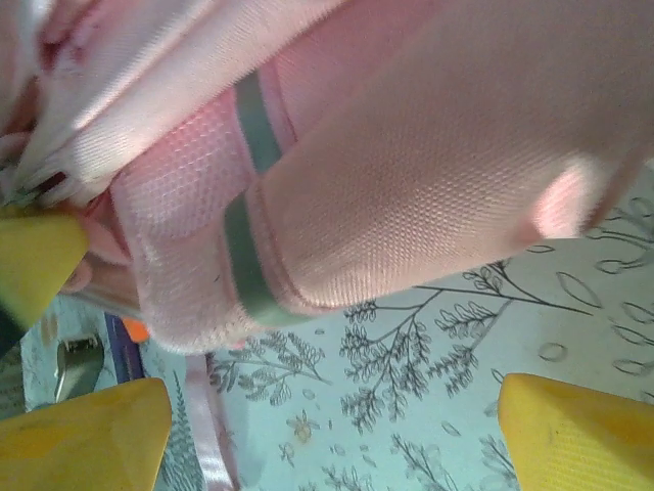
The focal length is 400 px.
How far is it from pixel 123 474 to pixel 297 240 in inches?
2.21

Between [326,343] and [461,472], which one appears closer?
[461,472]

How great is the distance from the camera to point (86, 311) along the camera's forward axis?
13.76 inches

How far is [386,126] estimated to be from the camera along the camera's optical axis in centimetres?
8.1

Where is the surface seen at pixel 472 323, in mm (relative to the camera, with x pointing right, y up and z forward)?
(41, -23, 115)

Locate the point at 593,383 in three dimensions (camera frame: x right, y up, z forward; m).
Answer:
(0.064, -0.033, 0.095)

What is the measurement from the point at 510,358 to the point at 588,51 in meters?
0.076

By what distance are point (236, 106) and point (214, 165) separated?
1.9 centimetres

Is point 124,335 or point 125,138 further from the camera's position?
point 124,335

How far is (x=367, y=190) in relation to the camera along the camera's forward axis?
0.081 meters

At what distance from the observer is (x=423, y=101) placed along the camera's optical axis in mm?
78

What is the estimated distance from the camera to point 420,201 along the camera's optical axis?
78 mm

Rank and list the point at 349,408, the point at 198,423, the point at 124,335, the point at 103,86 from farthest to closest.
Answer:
the point at 124,335 → the point at 198,423 → the point at 349,408 → the point at 103,86

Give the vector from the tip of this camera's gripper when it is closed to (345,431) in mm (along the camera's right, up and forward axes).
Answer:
(5, -34, 56)

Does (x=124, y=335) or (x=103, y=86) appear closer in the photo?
(x=103, y=86)

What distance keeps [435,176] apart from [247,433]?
0.545 ft

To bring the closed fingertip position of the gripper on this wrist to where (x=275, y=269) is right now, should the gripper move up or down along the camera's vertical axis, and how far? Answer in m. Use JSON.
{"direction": "up", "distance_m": 0.030}

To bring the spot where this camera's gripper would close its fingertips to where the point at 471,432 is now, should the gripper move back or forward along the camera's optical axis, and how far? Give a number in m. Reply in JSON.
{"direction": "forward", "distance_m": 0.023}

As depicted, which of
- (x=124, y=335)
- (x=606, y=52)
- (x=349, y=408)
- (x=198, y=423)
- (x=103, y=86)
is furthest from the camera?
(x=124, y=335)

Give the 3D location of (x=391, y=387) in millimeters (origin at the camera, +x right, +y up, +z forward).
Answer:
(21, -48, 135)

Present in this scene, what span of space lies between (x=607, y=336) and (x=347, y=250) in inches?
2.59

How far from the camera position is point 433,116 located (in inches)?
3.03

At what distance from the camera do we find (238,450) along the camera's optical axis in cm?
19.7

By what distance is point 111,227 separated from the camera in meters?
0.151

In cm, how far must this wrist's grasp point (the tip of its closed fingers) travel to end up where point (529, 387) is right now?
4.2

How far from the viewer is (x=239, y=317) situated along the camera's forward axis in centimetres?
10.0

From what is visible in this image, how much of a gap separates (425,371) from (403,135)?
79mm
